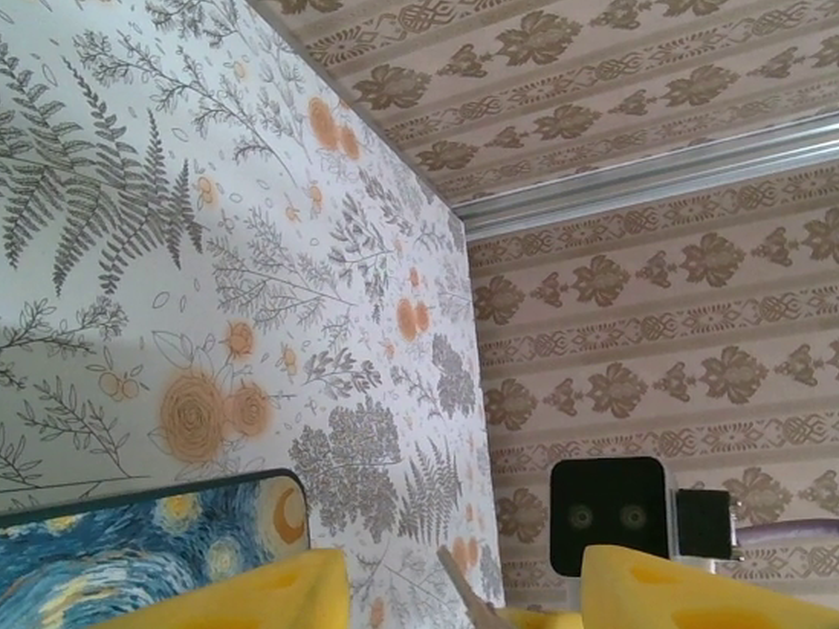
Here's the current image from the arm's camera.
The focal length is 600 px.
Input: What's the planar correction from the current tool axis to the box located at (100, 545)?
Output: 9.1 centimetres to the left, 3.5 centimetres down
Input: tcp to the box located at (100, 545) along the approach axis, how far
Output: 4.2 centimetres
